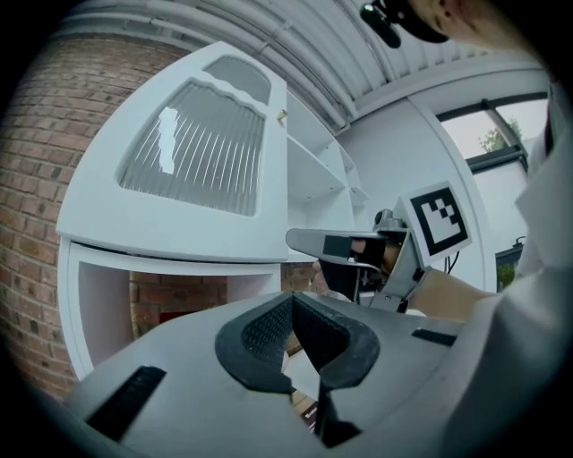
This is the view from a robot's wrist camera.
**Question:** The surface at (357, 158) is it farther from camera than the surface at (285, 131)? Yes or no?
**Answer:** yes

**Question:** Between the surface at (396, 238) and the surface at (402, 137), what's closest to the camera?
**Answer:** the surface at (396, 238)

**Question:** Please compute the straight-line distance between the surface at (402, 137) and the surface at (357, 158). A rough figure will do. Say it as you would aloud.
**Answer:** forty-eight centimetres

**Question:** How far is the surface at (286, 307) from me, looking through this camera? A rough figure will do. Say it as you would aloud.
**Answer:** nine centimetres

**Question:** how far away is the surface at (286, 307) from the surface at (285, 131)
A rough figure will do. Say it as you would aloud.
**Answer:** thirty-five centimetres

